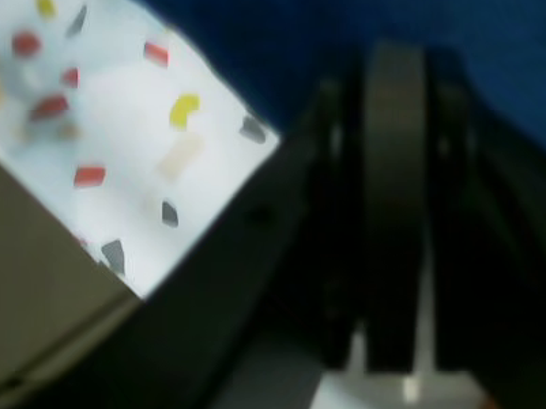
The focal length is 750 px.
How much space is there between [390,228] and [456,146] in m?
0.014

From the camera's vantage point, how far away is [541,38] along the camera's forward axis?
0.578 feet

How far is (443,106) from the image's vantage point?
98 millimetres

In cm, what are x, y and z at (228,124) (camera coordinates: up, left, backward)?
(2.3, 1.2, -21.9)

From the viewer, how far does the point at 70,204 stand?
23.7cm

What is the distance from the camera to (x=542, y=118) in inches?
6.98

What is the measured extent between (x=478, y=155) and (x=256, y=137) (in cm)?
12.9

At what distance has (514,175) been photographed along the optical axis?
85mm

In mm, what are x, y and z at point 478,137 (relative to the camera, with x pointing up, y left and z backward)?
(9, -26, -92)

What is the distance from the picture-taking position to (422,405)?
19.4 centimetres

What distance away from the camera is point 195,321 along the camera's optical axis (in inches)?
2.79

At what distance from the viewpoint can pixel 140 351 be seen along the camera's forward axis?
69mm

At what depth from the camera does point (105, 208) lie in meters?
0.233

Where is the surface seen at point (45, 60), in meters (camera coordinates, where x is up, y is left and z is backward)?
(0.045, 0.068, -0.244)
